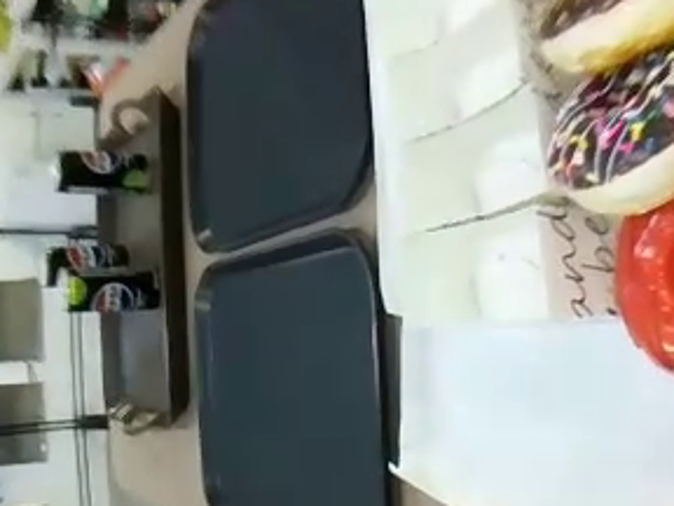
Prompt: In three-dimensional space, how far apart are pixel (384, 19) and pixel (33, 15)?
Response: 83.2 inches

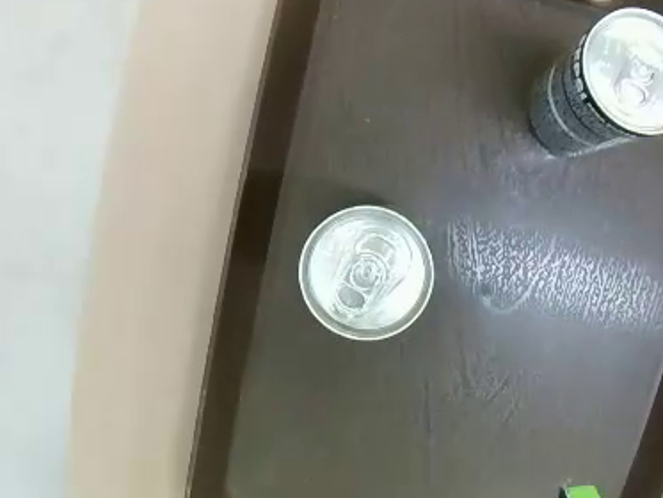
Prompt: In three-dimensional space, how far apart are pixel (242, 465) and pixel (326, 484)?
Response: 2.1 inches

